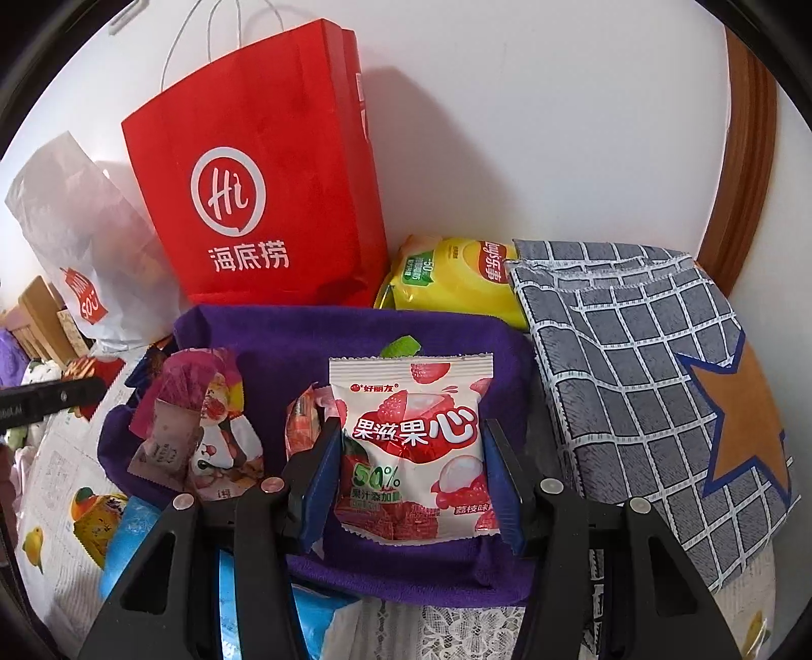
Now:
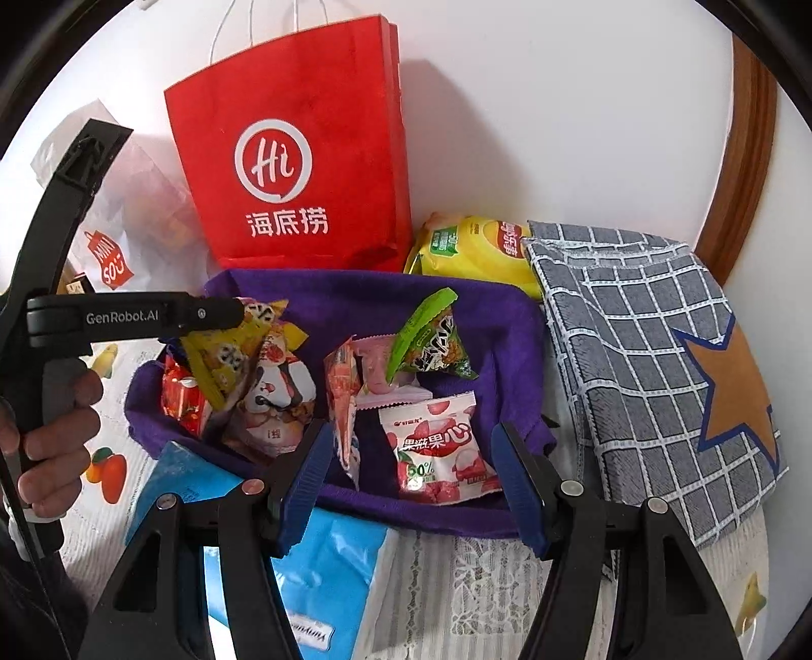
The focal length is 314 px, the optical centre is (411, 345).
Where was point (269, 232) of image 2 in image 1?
[232, 267]
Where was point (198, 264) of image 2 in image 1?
[171, 299]
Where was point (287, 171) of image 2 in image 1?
[242, 202]
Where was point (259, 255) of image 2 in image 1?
[226, 290]
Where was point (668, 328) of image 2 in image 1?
[672, 354]
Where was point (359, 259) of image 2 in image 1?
[325, 294]
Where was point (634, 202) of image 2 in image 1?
[631, 211]
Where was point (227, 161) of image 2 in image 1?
[184, 194]
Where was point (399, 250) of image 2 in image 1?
[367, 281]
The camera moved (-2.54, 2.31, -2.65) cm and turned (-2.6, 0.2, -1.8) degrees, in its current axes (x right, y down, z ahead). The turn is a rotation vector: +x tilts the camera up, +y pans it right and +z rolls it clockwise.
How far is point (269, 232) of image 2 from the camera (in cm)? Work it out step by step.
Same point in image 1: (232, 267)
Lens distortion: too large to triangulate
Depth by eye ≈ 28.2 cm
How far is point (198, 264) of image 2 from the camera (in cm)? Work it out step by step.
Same point in image 1: (171, 299)
Lens distortion: too large to triangulate
Depth by eye ≈ 31.8 cm
